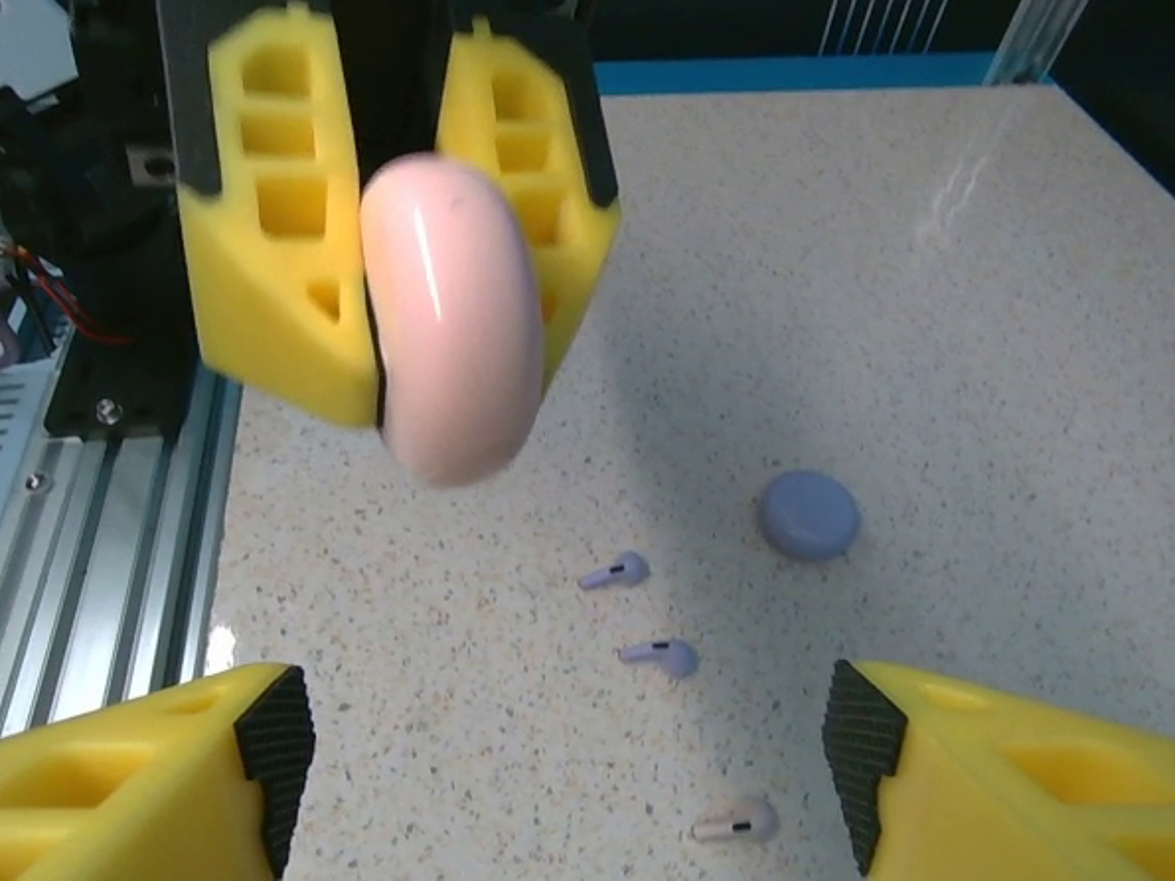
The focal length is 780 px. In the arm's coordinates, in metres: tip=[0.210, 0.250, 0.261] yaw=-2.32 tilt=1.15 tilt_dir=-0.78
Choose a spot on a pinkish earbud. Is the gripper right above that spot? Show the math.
Pinkish earbud: pixel (735, 824)
Where the gripper would land: below the image
Error right in the image ≈ 0.085 m
Error up in the image ≈ 0.037 m
Image right, in the arm's axes = (cos(yaw), sin(yaw)) = (cos(-2.32), sin(-2.32)) = (-0.681, -0.732)
Image up, in the arm's axes = (-sin(yaw), cos(yaw)) = (0.732, -0.681)
Move = error right × image right + error up × image up = 0.085 × (-0.681, -0.732) + 0.037 × (0.732, -0.681) = (-0.031, -0.087) m
New position = tip + move = (0.210, 0.250) + (-0.031, -0.087) = (0.179, 0.163) m
Distance to move = √((-0.031)² + (-0.087)²) = 0.092 m
Lined up (within 0.02 m)? 0.092 ≥ 0.02, so no
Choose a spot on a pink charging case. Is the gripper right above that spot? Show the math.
Pink charging case: pixel (451, 319)
Where the gripper would land: below the image
Error right in the image ≈ -0.016 m
Error up in the image ≈ 0.040 m
Image right, in the arm's axes = (cos(yaw), sin(yaw)) = (cos(-2.32), sin(-2.32)) = (-0.681, -0.732)
Image up, in the arm's axes = (-sin(yaw), cos(yaw)) = (0.732, -0.681)
Move = error right × image right + error up × image up = -0.016 × (-0.681, -0.732) + 0.040 × (0.732, -0.681) = (0.040, -0.016) m
New position = tip + move = (0.210, 0.250) + (0.040, -0.016) = (0.250, 0.234) m
Distance to move = √(0.040² + (-0.016)²) = 0.043 m
Lined up (within 0.02 m)? 0.043 ≥ 0.02, so no
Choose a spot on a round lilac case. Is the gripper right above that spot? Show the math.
Round lilac case: pixel (808, 514)
Where the gripper would land: below the image
Error right in the image ≈ 0.139 m
Error up in the image ≈ 0.176 m
Image right, in the arm's axes = (cos(yaw), sin(yaw)) = (cos(-2.32), sin(-2.32)) = (-0.681, -0.732)
Image up, in the arm's axes = (-sin(yaw), cos(yaw)) = (0.732, -0.681)
Move = error right × image right + error up × image up = 0.139 × (-0.681, -0.732) + 0.176 × (0.732, -0.681) = (0.034, -0.222) m
New position = tip + move = (0.210, 0.250) + (0.034, -0.222) = (0.244, 0.028) m
Distance to move = √(0.034² + (-0.222)²) = 0.225 m
Lined up (within 0.02 m)? 0.225 ≥ 0.02, so no
